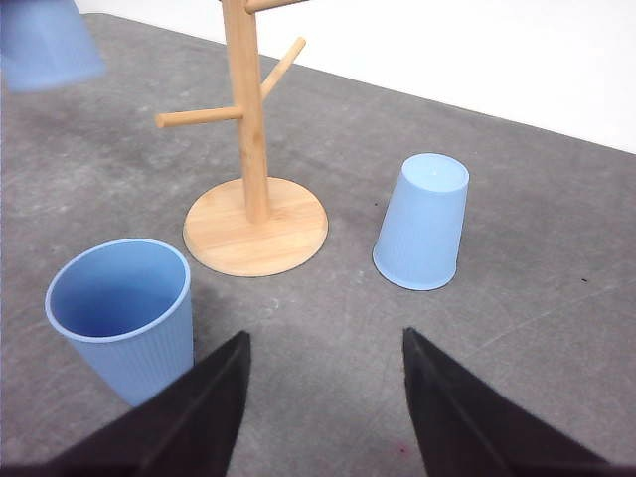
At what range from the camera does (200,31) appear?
0.88m

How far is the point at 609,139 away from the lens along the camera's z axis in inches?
24.81

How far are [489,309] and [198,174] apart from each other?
1.191 feet

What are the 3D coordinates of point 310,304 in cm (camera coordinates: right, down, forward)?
(-1.5, 6.2, 40.9)

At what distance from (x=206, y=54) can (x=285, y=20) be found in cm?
15.9

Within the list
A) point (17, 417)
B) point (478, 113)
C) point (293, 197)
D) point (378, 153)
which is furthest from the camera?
point (478, 113)

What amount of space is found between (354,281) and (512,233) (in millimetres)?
191

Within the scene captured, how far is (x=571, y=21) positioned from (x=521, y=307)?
15.66 inches

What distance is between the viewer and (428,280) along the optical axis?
0.42 metres

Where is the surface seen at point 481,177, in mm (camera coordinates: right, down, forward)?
(194, -75, 565)

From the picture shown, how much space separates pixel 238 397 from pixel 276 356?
268mm

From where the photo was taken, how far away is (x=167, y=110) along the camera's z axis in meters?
0.66

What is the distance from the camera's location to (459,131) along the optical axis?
646 mm

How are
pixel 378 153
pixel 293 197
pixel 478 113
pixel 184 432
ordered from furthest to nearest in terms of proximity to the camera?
pixel 478 113 > pixel 378 153 > pixel 293 197 > pixel 184 432

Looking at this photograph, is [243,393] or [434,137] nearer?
[243,393]

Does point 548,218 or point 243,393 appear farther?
point 548,218

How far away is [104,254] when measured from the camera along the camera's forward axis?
12.10 inches

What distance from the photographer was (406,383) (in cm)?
11.9

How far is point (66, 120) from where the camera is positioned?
626 millimetres

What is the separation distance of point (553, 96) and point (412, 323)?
0.43 m

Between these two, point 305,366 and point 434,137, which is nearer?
point 305,366

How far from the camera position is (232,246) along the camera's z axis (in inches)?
17.37

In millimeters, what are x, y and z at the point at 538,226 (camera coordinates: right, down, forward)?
(234, -12, 500)
